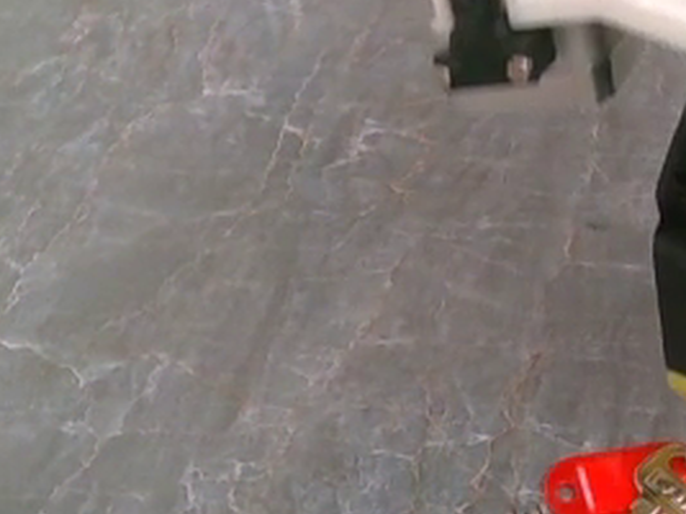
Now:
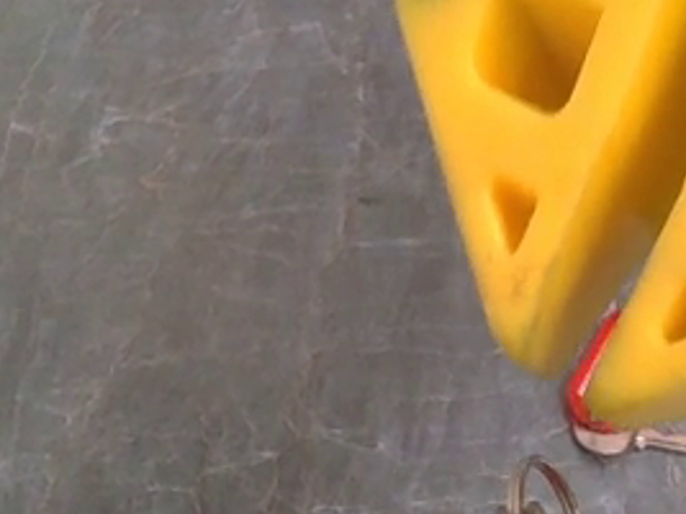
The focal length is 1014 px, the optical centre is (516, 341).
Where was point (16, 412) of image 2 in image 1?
[266, 369]
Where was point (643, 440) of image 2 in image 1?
out of view
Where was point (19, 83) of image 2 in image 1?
[294, 92]
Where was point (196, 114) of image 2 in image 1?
[445, 134]
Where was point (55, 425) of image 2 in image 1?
[298, 384]
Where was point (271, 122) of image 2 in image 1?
[511, 147]
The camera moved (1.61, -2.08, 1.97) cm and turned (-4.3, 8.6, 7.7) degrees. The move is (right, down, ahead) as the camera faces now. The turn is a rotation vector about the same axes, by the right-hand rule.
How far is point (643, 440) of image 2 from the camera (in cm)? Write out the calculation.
In image 1: out of view, so can't triangulate
Estimated depth ≈ 28.4 cm
